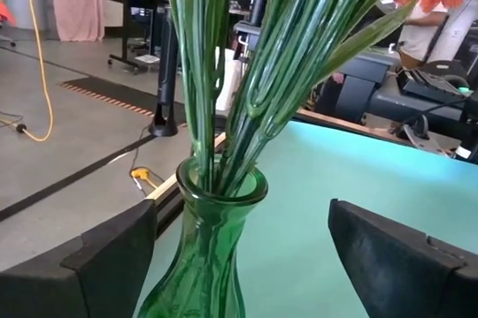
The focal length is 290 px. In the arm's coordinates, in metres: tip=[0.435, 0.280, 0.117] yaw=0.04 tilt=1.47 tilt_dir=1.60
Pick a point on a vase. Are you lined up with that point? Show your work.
Vase: at (196, 291)
Spot straight below the gripper: (245, 211)
Error right in the image ~ -0.014 m
Error up in the image ~ 0.001 m
Image right, in the arm's axes = (cos(yaw), sin(yaw)) = (cos(0.04), sin(0.04)) = (0.999, 0.040)
Image up, in the arm's axes = (-sin(yaw), cos(yaw)) = (-0.040, 0.999)
Move = error right * image right + error up * image up = -0.014 * (0.999, 0.040) + 0.001 * (-0.040, 0.999) = (-0.014, 0.000) m
Target = tip + move = (0.435, 0.280) + (-0.014, 0.000) = (0.421, 0.280) m
Distance to move = sqrt((-0.014)**2 + 0.000**2) = 0.014 m
Lined up (within 0.02 m)? 0.014 < 0.02, so yes
